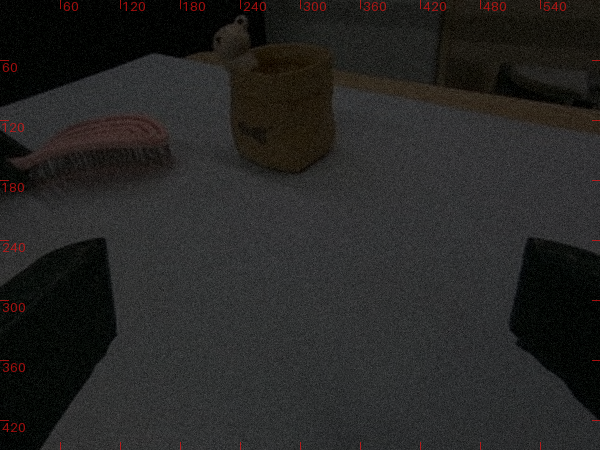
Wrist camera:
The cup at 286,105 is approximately 7.4 cm in width.
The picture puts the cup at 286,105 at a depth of 28.1 cm.
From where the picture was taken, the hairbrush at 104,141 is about 32.0 cm away.
